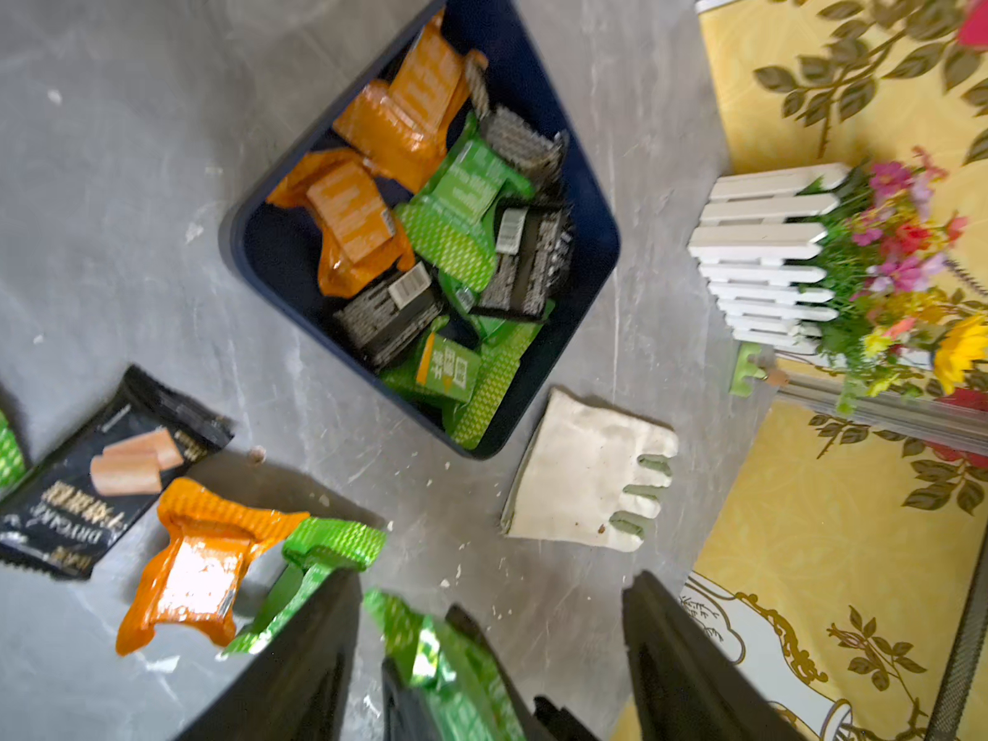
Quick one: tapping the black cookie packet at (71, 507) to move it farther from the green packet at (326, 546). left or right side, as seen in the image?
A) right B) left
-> A
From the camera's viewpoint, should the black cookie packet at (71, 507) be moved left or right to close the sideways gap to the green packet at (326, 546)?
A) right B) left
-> A
